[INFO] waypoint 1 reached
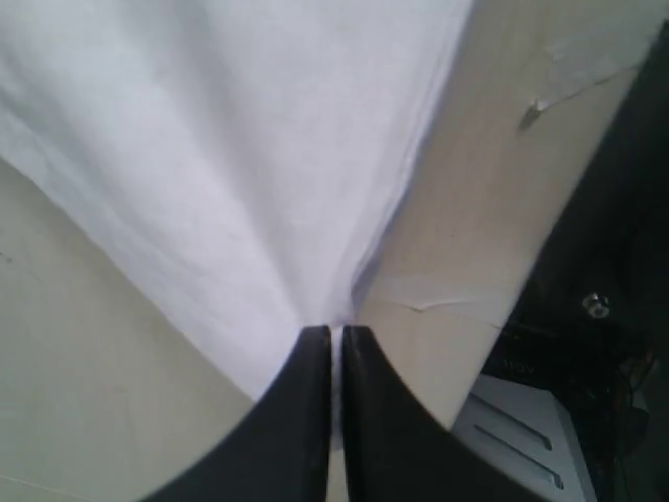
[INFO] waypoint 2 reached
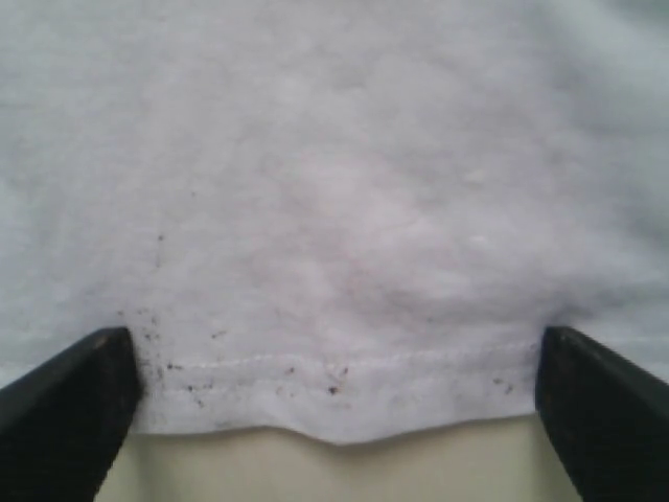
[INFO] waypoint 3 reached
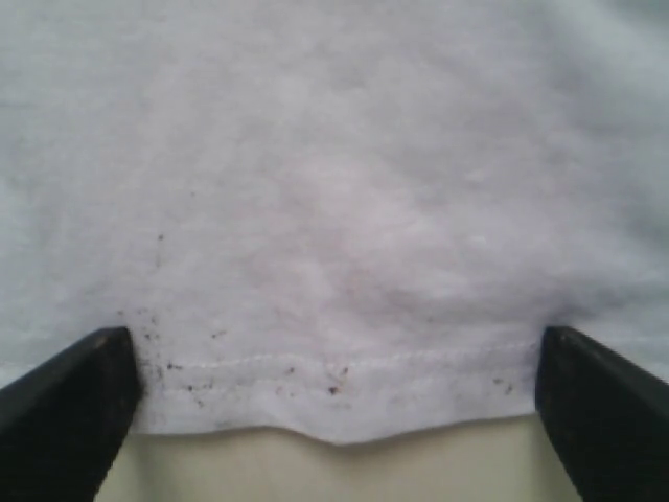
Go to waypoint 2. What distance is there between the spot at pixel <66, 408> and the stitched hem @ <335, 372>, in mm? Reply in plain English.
Straight-line distance, the spot at pixel <66, 408> to the stitched hem @ <335, 372>: 57 mm.
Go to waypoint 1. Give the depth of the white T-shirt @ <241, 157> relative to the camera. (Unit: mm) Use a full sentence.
The estimated depth of the white T-shirt @ <241, 157> from the camera is 222 mm.
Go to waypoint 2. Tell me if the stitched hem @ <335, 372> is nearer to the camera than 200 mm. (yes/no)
yes
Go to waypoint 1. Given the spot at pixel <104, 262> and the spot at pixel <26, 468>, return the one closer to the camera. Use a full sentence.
Of the spot at pixel <104, 262> and the spot at pixel <26, 468>, the one in front from the camera's view is the spot at pixel <104, 262>.
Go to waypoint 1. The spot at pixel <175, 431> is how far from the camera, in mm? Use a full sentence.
The picture puts the spot at pixel <175, 431> at a depth of 358 mm.
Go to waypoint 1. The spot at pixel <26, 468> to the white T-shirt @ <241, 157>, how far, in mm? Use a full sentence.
The actual distance between the spot at pixel <26, 468> and the white T-shirt @ <241, 157> is close to 374 mm.
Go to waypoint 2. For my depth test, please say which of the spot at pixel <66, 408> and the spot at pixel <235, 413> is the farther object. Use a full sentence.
Ranking the spot at pixel <66, 408> and the spot at pixel <235, 413> by depth, the farther comes out as the spot at pixel <235, 413>.
